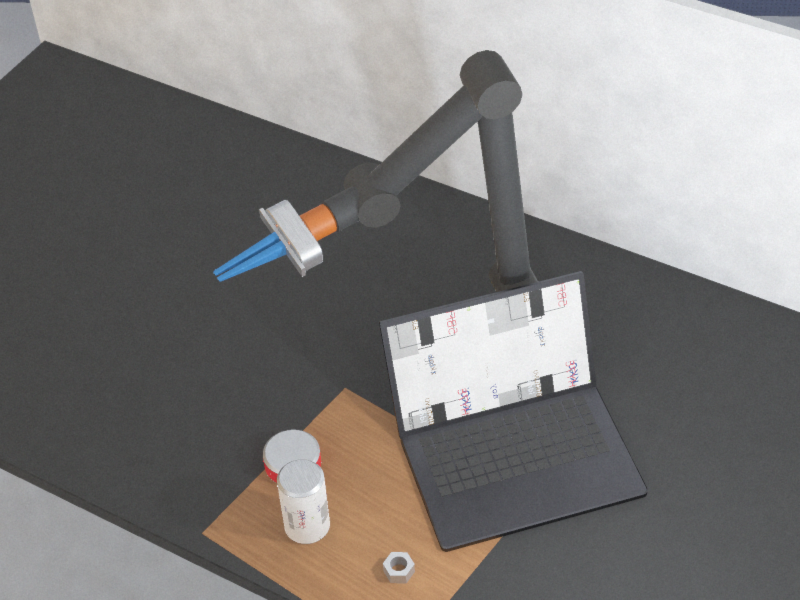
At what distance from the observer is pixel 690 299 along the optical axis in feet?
8.36

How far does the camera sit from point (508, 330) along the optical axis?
234.2 centimetres

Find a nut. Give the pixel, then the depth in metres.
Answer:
(397,560), 2.220 metres

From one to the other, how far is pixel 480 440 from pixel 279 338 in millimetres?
388

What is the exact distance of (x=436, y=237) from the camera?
105.00 inches

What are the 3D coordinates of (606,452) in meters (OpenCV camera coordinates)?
(0.307, 0.227, 2.331)

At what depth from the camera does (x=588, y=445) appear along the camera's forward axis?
234.0cm

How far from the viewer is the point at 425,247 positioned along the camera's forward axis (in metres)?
2.65

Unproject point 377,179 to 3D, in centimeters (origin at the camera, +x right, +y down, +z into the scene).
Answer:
(-3.2, -17.1, 222.5)

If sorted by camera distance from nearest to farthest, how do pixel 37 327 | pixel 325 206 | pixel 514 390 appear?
pixel 325 206
pixel 514 390
pixel 37 327

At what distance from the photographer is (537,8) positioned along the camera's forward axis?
2373 mm

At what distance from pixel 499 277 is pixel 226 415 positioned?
1.547 ft

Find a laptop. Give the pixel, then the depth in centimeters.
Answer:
(505,412), 239.0 centimeters

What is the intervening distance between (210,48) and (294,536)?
1.00 metres

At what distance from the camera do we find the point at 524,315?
2.34 metres

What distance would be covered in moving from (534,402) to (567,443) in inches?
3.60

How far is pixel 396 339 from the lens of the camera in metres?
2.30

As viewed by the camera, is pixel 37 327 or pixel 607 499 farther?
pixel 37 327

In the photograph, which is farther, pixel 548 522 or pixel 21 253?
pixel 21 253
